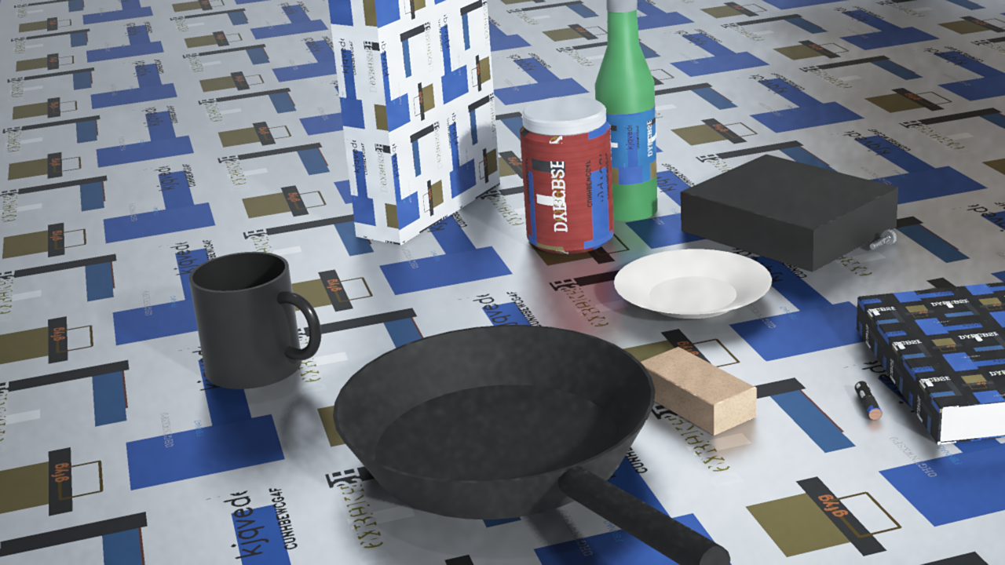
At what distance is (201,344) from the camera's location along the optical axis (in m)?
1.228

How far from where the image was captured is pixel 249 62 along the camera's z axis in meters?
2.161

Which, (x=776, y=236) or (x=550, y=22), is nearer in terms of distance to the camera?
(x=776, y=236)

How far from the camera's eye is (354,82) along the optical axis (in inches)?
56.25

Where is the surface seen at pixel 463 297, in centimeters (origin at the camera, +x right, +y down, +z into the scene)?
(-3.6, 1.4, 135.7)

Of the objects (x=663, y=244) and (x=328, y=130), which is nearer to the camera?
(x=663, y=244)

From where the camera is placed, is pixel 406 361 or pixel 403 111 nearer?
pixel 406 361

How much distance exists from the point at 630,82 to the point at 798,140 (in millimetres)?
328

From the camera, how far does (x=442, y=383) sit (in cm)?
118.0

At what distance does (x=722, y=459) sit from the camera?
3.506 feet

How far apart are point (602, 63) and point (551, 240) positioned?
188 millimetres

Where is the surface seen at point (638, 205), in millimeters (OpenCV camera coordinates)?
(140, -78, 1493)

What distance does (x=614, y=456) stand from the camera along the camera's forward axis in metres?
1.018

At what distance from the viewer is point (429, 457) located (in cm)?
109.1

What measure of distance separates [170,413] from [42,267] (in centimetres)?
38.4

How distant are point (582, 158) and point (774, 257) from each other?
8.06 inches

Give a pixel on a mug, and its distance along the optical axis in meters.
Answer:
(250, 320), 1.196 meters

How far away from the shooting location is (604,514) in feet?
3.073
